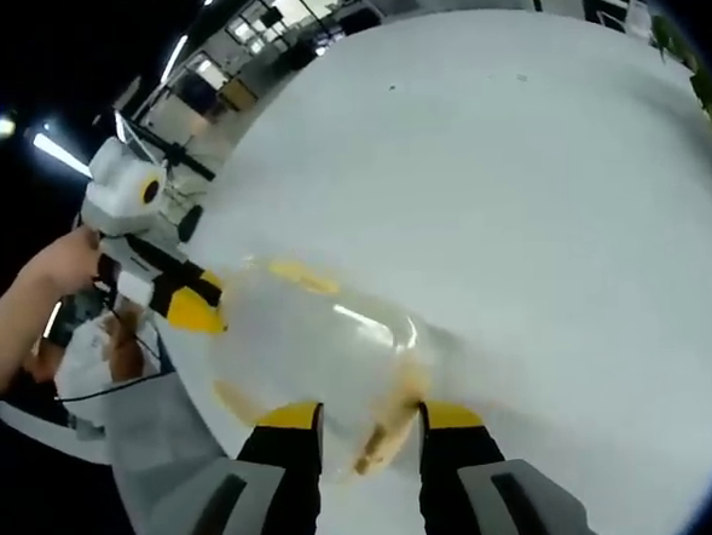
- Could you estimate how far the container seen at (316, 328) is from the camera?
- The z-distance from the camera to the container seen at (316, 328) is 22.1 cm.
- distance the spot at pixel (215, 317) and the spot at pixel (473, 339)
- A straight line from the spot at pixel (215, 317) to the spot at pixel (473, 339) would be 19.6 cm long.
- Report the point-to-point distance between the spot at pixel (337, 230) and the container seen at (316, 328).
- The distance of the spot at pixel (337, 230) from the container seen at (316, 328) is about 10.7 cm.
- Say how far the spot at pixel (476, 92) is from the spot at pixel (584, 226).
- Taking depth into account, the spot at pixel (476, 92) and the spot at pixel (584, 226) are 23.2 cm apart.
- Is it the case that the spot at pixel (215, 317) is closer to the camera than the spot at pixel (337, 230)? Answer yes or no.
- Yes.
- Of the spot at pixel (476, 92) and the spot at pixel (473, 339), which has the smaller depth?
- Of the spot at pixel (476, 92) and the spot at pixel (473, 339), the shallower in depth is the spot at pixel (473, 339).
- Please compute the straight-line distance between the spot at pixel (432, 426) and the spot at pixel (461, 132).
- The direct distance between the spot at pixel (432, 426) and the spot at pixel (461, 132) works out to 28.2 cm.
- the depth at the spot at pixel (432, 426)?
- In this image, the depth of the spot at pixel (432, 426) is roughly 7.9 cm.
